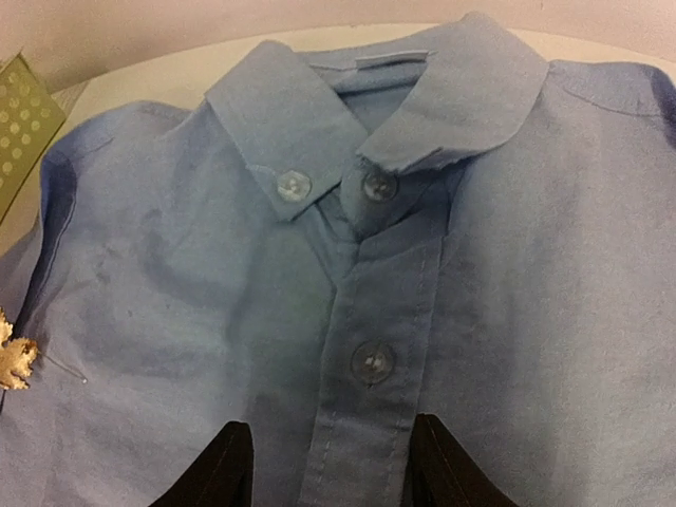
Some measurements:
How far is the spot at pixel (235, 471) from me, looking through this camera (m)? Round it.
I'd say 0.08 m.

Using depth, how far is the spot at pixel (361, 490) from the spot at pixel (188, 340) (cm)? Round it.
roughly 8 cm

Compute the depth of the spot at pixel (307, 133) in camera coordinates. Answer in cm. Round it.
Roughly 14 cm.

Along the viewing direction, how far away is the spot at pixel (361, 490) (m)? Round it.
The depth is 0.09 m.

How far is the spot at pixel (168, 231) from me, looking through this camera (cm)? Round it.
The camera is 15 cm from the spot at pixel (168, 231).

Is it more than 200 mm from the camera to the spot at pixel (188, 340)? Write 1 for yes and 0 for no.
0

